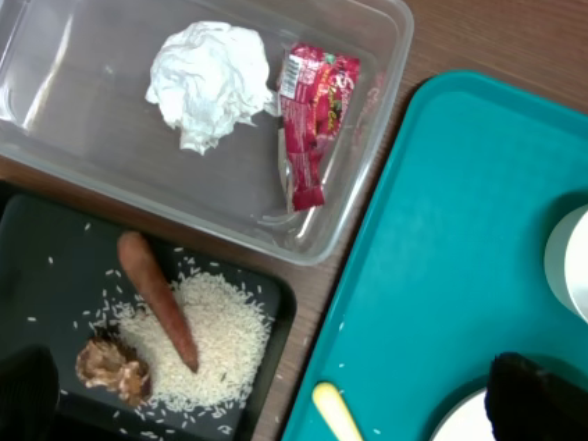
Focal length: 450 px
the spot at pixel 182,67 z-depth (metres): 0.33
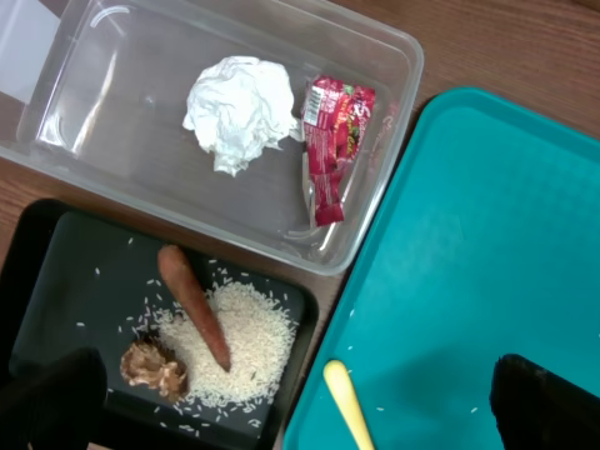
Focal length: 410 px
the spot at pixel 130,371 z-depth (metres): 0.36
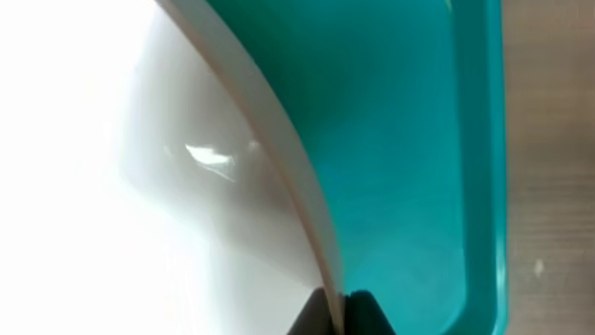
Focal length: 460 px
the spot at pixel 334,133 z-depth (metres): 0.19
